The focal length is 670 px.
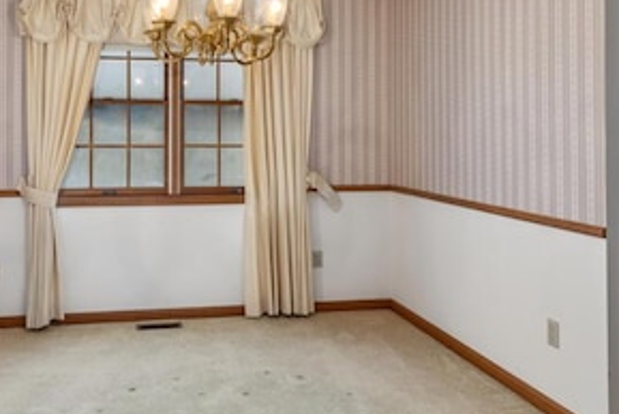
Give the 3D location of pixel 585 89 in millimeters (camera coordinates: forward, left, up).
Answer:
(3138, -1221, 543)

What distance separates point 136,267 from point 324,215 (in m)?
1.46

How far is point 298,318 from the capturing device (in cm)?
499

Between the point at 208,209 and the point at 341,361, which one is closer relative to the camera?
the point at 341,361

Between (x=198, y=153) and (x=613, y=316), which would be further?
(x=198, y=153)

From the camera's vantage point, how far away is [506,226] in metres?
3.84

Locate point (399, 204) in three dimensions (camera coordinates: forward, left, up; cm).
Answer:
(522, -66, 4)

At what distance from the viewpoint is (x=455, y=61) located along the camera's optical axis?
431cm

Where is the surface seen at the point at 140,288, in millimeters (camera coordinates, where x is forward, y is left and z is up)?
(4775, 1230, -579)

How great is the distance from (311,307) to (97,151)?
1.94 metres

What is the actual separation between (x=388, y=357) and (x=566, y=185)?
153 cm

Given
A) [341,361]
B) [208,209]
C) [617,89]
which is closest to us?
[617,89]

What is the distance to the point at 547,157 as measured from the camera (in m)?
3.47

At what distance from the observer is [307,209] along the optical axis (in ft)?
16.6

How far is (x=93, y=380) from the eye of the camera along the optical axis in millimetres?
3624

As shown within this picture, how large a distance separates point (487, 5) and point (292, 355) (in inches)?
92.7

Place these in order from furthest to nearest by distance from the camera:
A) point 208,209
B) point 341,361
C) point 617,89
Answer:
point 208,209, point 341,361, point 617,89

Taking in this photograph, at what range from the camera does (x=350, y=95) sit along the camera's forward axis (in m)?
5.13

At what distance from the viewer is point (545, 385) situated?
356 centimetres

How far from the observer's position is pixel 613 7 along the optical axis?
300 centimetres

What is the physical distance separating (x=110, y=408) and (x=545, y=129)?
2.54m

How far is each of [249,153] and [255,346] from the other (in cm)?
136

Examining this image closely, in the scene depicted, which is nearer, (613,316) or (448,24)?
(613,316)
